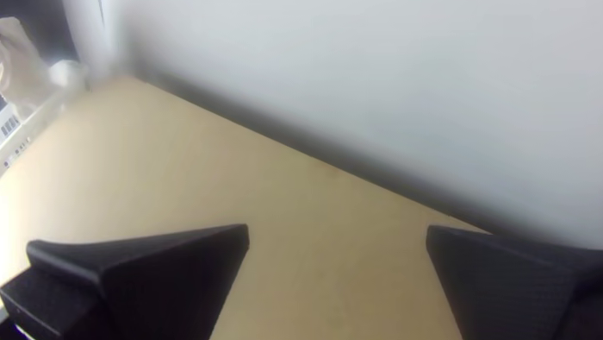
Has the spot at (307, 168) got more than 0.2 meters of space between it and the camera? yes
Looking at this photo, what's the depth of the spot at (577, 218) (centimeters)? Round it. 36 centimeters
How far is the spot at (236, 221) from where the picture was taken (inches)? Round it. 15 inches
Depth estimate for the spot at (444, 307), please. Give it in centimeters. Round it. 30 centimeters
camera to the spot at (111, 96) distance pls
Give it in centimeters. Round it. 55 centimeters
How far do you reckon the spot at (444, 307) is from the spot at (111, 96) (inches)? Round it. 29 inches
